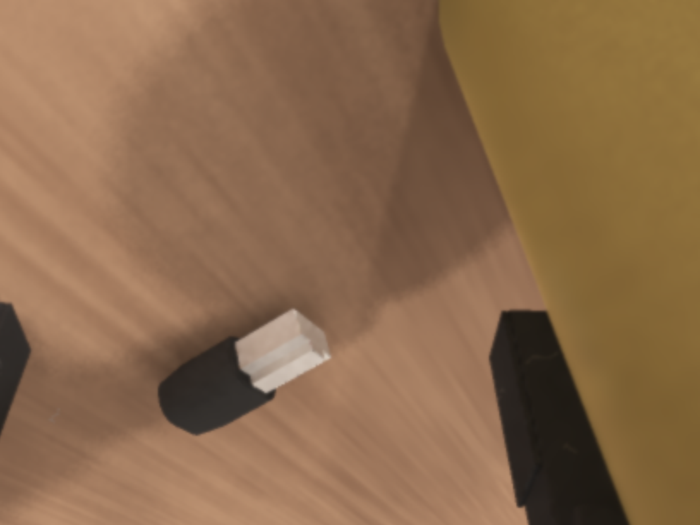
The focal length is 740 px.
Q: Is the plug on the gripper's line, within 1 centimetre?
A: no
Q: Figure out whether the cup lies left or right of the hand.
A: right
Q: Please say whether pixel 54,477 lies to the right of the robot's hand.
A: no
